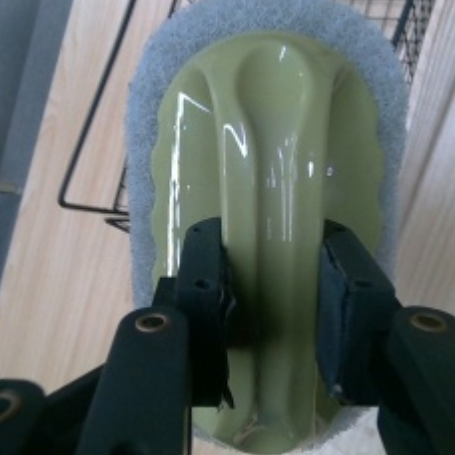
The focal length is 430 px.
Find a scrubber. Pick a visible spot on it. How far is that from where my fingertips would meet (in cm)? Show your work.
Where the fingertips would meet: pixel (258, 258), depth ≈ 11.4 cm
Scrubber: pixel (266, 104), depth ≈ 8.8 cm
Forward = object depth − fingertip depth = 8.8 − 11.4 = -2.6 cm
Right of the fingertips ≈ 0.0 cm
Down from the fingertips ≈ -3.3 cm
Distance = √(forward² + right² + down²) = √((-2.6)² + 0.0² + (-3.3)²) = 4.2 cm
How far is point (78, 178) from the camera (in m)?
0.430
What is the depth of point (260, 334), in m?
0.091
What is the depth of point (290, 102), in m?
0.087
